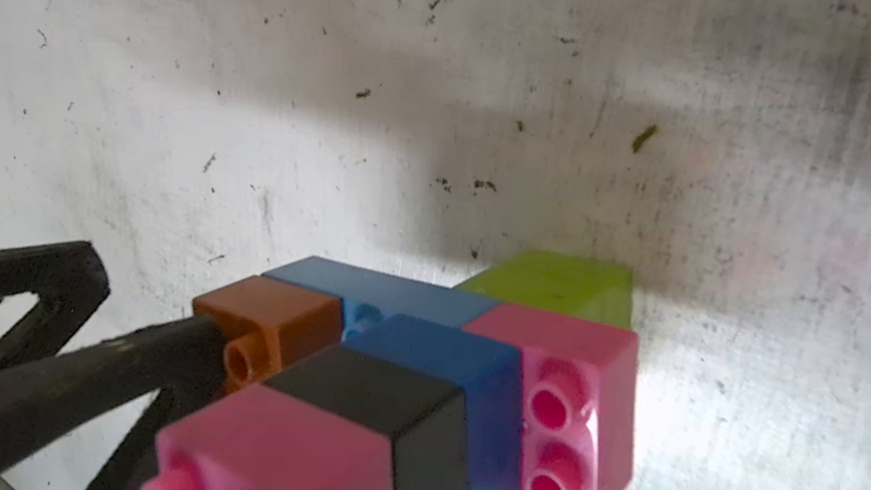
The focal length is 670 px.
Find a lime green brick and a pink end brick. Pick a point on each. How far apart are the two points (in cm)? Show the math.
Lime green brick: at (549, 281), depth ~ 17.2 cm
Pink end brick: at (576, 356), depth ~ 13.3 cm
Gap across the image ~ 1.0 cm
Depth gap = 17.2 - 13.3 = 3.9 cm
Total distance = sqrt(gap across the image**2 + depth gap**2) = sqrt(1.0**2 + 3.9**2) = 4.0 cm
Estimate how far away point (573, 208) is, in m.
0.178
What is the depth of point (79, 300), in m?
0.198
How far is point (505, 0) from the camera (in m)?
0.178
